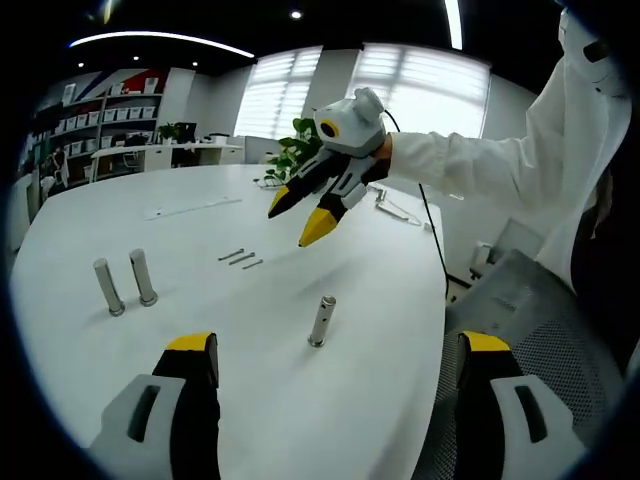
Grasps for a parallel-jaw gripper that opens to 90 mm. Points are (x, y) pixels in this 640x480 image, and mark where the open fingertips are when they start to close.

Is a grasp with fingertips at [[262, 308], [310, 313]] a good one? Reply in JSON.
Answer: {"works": false, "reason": "finger_hits_object"}

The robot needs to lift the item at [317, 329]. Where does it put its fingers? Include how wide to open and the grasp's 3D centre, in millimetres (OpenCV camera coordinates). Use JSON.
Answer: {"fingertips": [[313, 314], [328, 331]], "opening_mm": 25, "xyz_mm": [-13, 77, 198]}

